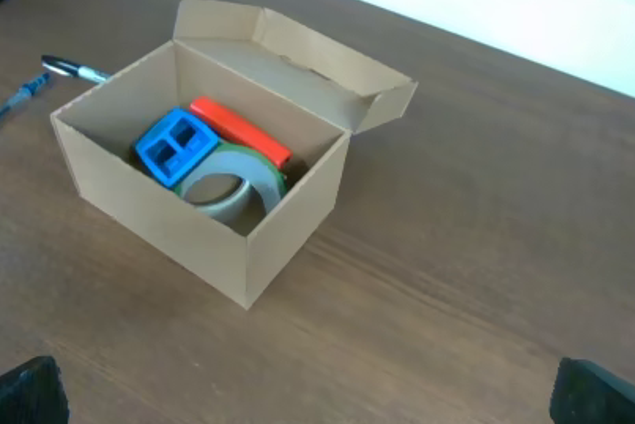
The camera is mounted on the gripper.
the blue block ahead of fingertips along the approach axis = 31.6 cm
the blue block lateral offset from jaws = 10.8 cm left
